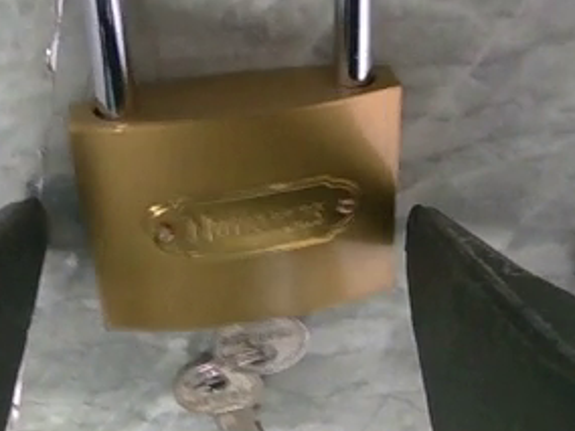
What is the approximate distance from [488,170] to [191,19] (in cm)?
6.9

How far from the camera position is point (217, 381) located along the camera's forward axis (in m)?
0.184

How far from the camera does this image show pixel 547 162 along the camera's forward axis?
0.163 meters

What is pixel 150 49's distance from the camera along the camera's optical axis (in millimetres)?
135

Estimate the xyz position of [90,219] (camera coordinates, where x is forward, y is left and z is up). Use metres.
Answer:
(0.138, 0.034, -0.001)

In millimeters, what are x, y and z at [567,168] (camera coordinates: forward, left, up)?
(165, -58, 10)

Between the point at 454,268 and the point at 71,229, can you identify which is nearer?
the point at 454,268

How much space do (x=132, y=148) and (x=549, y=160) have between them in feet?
0.281

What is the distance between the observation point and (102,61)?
0.127 metres

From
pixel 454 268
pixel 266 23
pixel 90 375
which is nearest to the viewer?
pixel 454 268

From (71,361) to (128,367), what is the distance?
12mm

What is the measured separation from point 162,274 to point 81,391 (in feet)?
0.177

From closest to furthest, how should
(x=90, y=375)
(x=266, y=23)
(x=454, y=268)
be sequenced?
(x=454, y=268) → (x=266, y=23) → (x=90, y=375)

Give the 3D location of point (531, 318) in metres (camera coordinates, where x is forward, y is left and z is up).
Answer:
(0.094, -0.028, -0.012)

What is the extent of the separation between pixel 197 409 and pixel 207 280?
0.056 metres

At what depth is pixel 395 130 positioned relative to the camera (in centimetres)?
14.0

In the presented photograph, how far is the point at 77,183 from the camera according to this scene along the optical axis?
0.137m

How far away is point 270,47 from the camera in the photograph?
139 millimetres

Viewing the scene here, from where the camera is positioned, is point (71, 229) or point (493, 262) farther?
point (71, 229)

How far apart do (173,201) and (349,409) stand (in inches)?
3.38

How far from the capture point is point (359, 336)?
0.601 ft

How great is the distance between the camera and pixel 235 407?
0.190 meters
